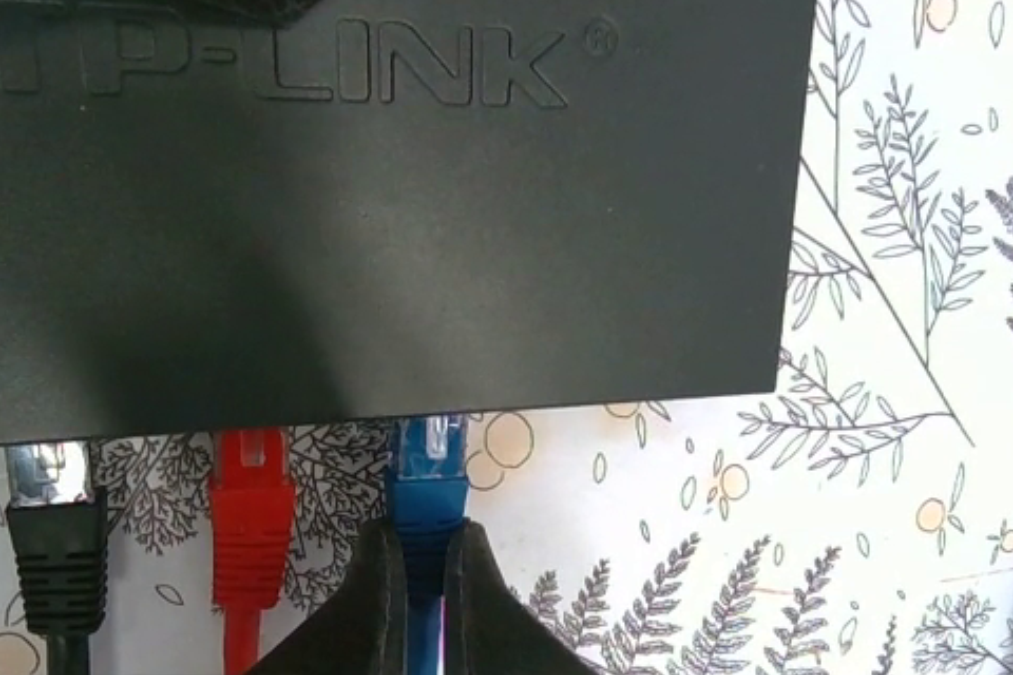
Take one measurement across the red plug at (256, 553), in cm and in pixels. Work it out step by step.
True size ≈ 1.1 cm
Edges: (214, 553), (285, 553)
Size in the image = 285 - 214 = 71 px
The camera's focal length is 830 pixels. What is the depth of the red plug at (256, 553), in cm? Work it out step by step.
Depth = focal length · true size / size in the image = 830 · 1.1 / 71 = 12.9 cm
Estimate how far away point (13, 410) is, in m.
0.107
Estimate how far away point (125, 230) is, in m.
0.105
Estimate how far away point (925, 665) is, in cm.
20.3
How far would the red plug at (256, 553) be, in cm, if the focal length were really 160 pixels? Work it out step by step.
Depth = focal length · true size / size in the image = 160 · 1.1 / 71 = 2.5 cm
